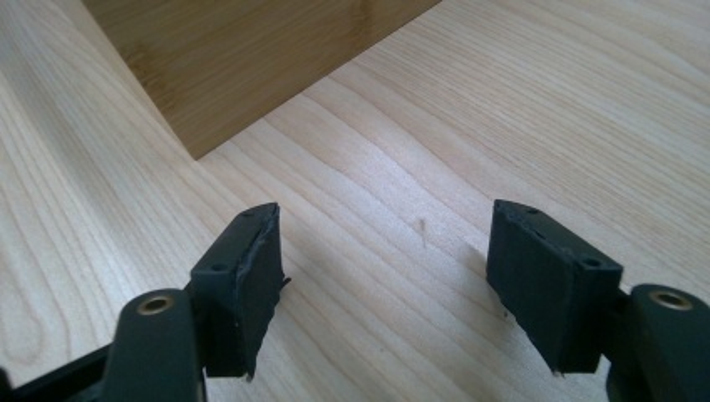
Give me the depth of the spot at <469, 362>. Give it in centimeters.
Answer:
Approx. 9.4 cm
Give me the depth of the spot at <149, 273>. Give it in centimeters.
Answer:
Approx. 11.1 cm
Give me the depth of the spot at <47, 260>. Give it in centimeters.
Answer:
Approx. 11.4 cm
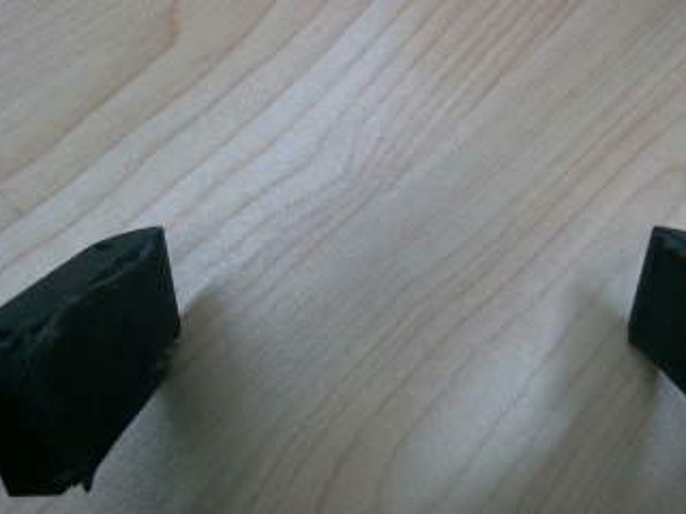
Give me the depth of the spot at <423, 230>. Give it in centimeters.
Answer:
Approx. 10.3 cm
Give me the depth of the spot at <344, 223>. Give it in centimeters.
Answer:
Approx. 10.4 cm
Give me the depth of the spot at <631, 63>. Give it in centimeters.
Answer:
Approx. 11.9 cm
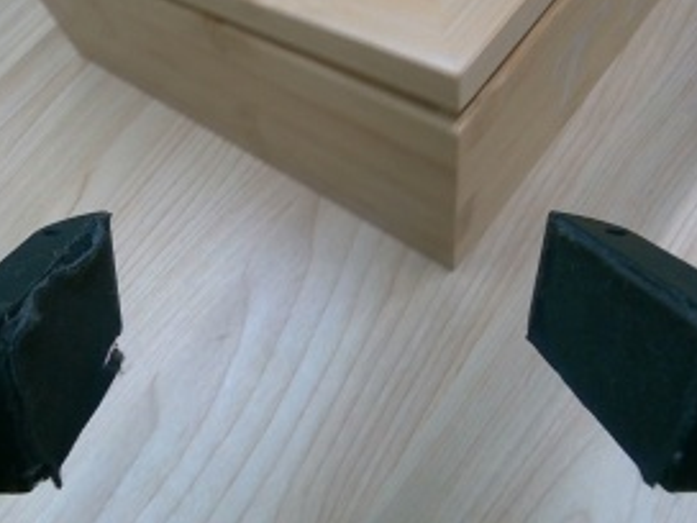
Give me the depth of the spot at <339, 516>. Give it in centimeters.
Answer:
Approx. 16.6 cm
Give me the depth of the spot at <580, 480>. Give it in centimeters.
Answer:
Approx. 16.3 cm
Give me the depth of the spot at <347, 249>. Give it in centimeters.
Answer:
Approx. 20.6 cm
